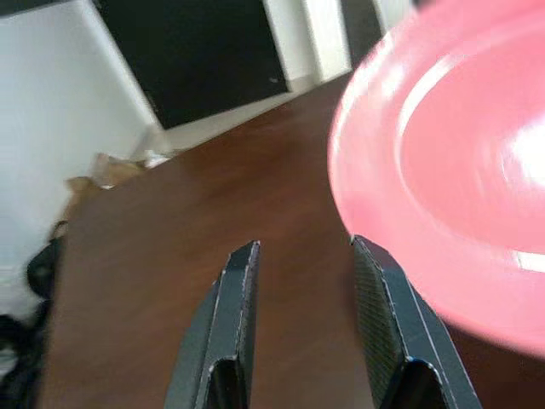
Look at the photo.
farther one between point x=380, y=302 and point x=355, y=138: point x=355, y=138
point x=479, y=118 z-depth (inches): 7.5
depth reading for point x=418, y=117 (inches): 8.0
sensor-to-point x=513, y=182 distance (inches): 6.3
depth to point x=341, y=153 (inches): 8.1
